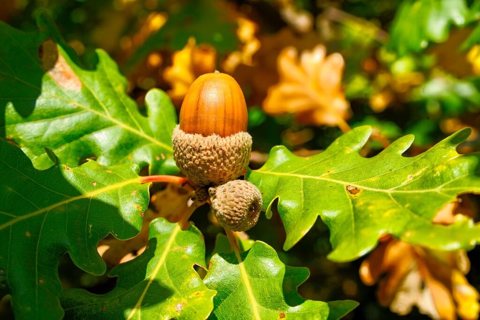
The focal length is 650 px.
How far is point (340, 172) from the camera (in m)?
0.160
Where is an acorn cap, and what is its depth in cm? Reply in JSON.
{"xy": [211, 156], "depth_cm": 15.9}
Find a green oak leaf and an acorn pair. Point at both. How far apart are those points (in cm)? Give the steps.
Green oak leaf: pixel (261, 287), depth ≈ 15.6 cm
Acorn pair: pixel (218, 148), depth ≈ 15.8 cm
Offset across the image ≈ 3.5 cm
Depth offset = 15.8 - 15.6 = 0.2 cm
Total distance = √(offset across the image² + depth offset²) = √(3.5² + 0.2²) = 3.5 cm
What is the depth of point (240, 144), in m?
0.160
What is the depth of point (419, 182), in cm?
14.3
